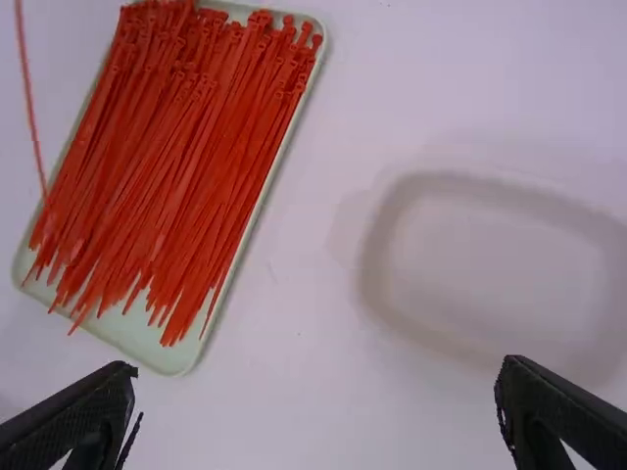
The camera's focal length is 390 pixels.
the shallow white dish near column 490, row 265 forward separation from the jaw tips along the gripper's pointing direction:
19.0 cm
the shallow white dish near column 490, row 265 left/right of gripper:
Right
